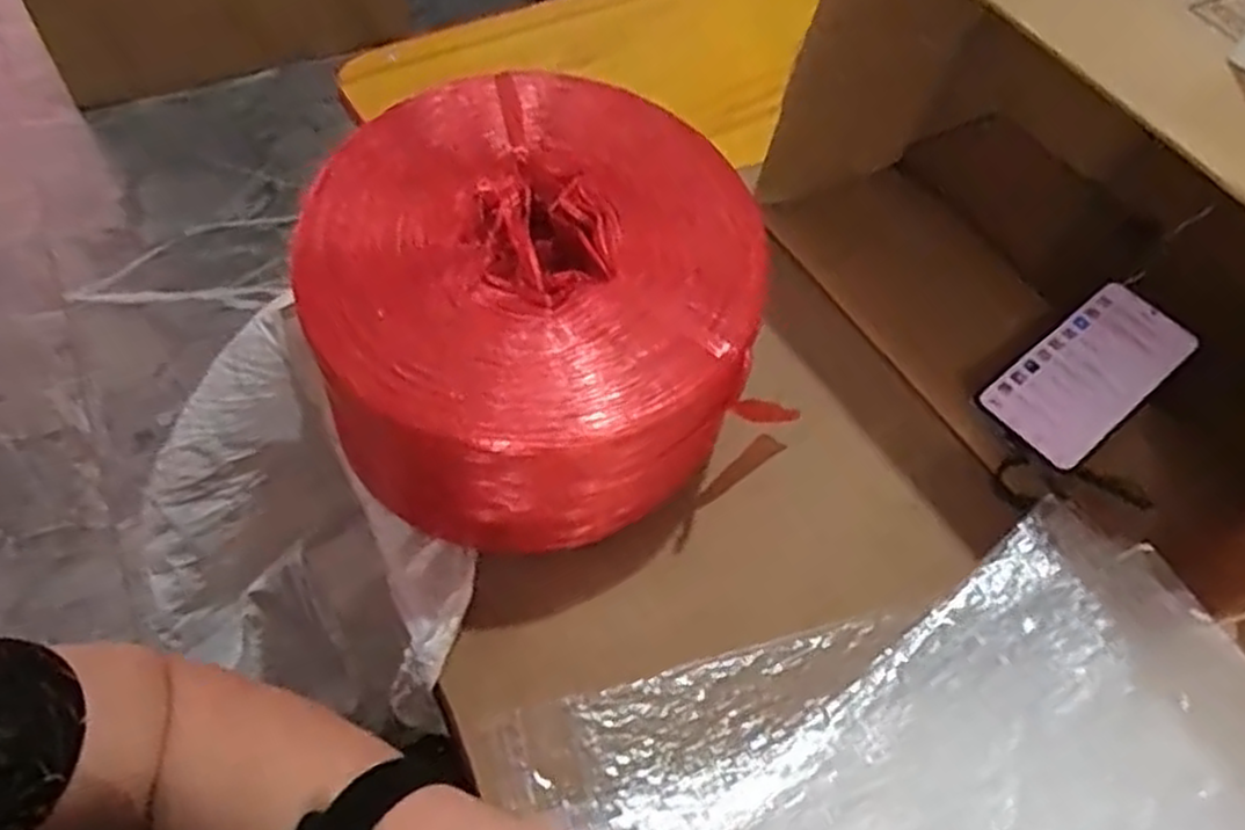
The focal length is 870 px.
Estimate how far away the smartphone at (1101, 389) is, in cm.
58.6
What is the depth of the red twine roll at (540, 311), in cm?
52.2
